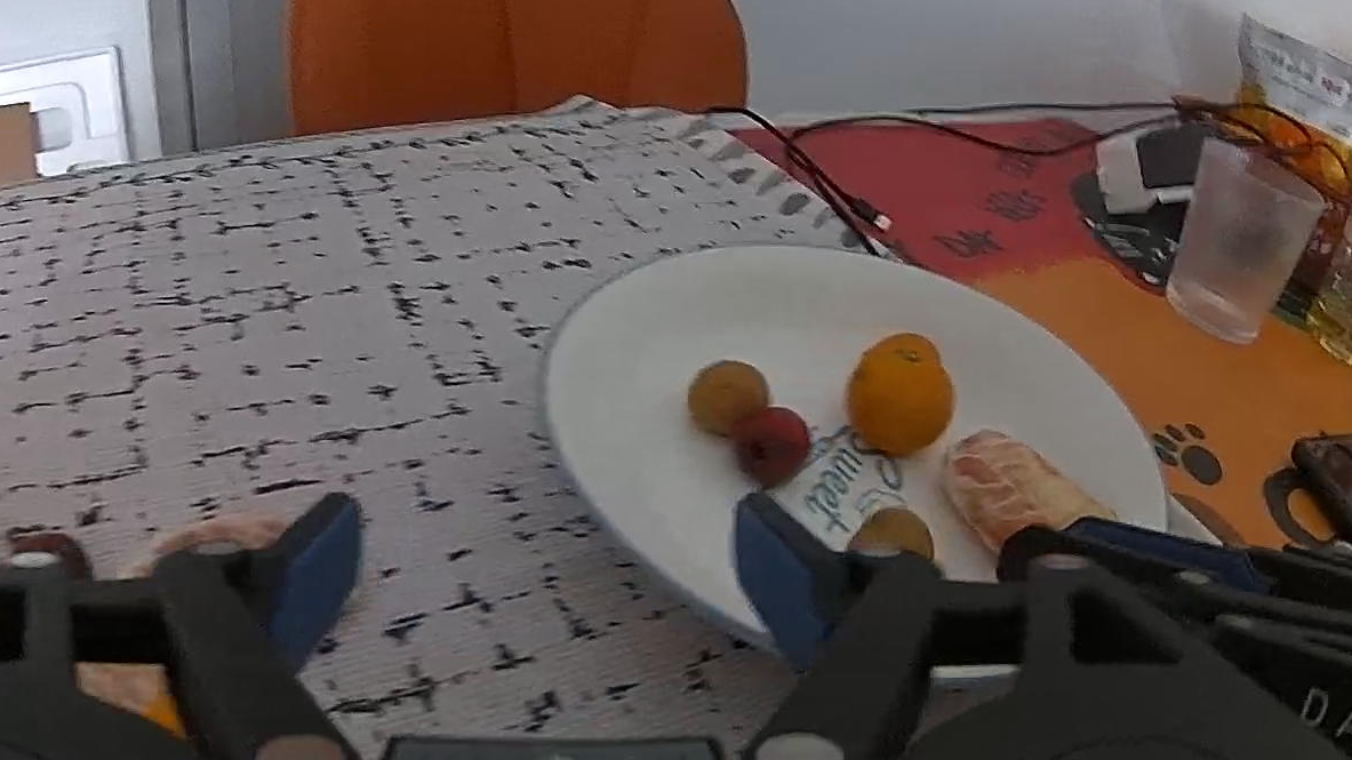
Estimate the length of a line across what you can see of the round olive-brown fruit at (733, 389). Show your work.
True size ≈ 2.7 cm
Opposite edges: (692, 419), (758, 371)
Size in the image = sqrt((758 - 692)^2 + (419 - 371)^2) = 82 px
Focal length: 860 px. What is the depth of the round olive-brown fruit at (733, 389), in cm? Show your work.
Depth = focal length * true size / size in the image = 860 * 2.7 / 82 = 28.3 cm
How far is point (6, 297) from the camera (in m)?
0.33
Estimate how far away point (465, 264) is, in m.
0.38
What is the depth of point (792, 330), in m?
0.32
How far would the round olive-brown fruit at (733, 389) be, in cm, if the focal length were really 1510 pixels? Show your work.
Depth = focal length * true size / size in the image = 1510 * 2.7 / 82 = 49.7 cm
